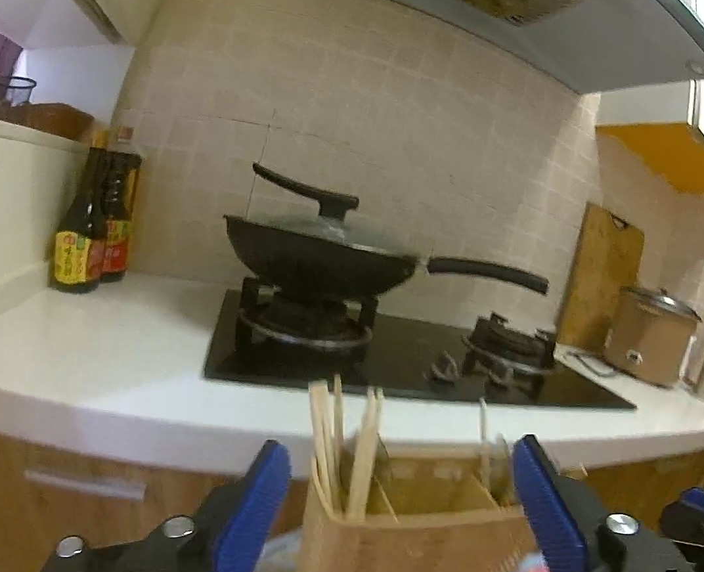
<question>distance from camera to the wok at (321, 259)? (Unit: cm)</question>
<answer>52.5cm.</answer>
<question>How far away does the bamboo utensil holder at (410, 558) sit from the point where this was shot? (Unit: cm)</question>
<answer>21.2cm.</answer>
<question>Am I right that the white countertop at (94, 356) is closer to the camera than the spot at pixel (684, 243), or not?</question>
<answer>Yes.</answer>
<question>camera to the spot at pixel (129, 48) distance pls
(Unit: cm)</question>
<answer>69.3cm.</answer>
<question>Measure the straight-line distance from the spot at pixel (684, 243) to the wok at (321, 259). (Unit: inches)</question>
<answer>55.2in.</answer>
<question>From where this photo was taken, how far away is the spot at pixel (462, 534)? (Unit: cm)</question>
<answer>21.5cm.</answer>
